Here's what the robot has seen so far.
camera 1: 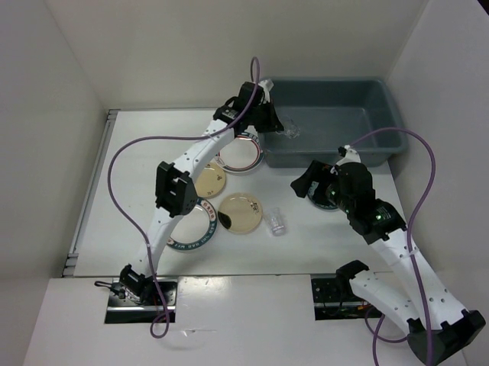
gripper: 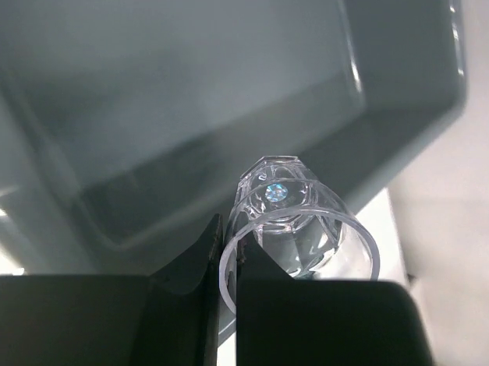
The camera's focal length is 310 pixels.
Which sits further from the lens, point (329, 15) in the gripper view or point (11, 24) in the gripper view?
point (329, 15) in the gripper view
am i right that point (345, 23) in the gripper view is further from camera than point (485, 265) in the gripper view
no
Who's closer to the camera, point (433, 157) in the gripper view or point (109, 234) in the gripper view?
point (109, 234) in the gripper view
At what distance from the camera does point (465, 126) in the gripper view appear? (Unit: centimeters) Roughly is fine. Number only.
46
